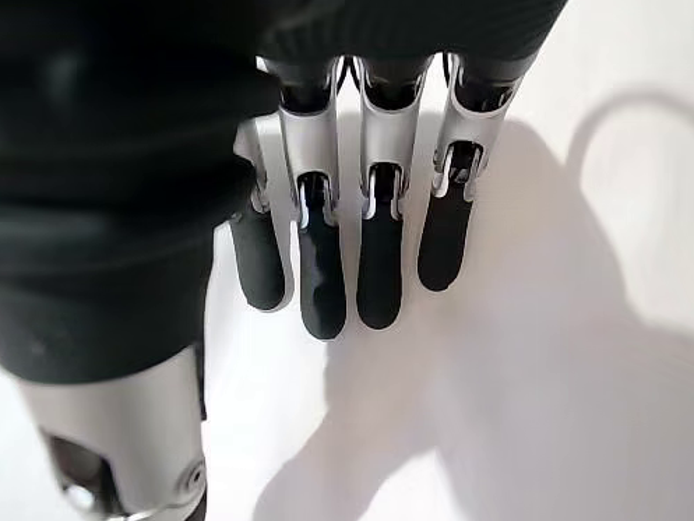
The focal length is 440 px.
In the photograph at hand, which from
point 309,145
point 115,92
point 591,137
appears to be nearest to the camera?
point 115,92

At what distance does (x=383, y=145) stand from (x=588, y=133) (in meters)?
0.10

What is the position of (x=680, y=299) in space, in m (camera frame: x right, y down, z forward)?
(0.125, 0.015, 0.172)

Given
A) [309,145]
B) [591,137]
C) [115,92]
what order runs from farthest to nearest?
[591,137] > [309,145] > [115,92]

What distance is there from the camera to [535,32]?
0.08m

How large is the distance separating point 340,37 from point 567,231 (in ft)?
0.45

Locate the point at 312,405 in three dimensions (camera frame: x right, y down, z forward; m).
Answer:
(-0.012, 0.051, 0.150)

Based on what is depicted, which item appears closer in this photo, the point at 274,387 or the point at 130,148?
the point at 130,148

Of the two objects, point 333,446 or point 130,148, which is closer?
point 130,148

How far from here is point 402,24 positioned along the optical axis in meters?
0.07

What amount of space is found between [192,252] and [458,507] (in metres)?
0.13

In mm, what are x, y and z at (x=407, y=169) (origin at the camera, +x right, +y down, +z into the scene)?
(20, -30, 154)

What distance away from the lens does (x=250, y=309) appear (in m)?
0.16

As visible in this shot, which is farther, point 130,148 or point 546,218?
point 546,218

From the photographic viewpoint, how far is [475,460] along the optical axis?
0.15 metres

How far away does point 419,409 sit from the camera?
15.3 centimetres

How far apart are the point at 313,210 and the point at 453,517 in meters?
0.11

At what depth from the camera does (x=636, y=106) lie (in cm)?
18.9

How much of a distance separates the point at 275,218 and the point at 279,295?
2.8cm

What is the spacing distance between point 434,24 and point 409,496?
0.14m

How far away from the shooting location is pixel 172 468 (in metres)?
0.07

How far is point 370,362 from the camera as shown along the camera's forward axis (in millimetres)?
156

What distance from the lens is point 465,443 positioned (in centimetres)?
15.1
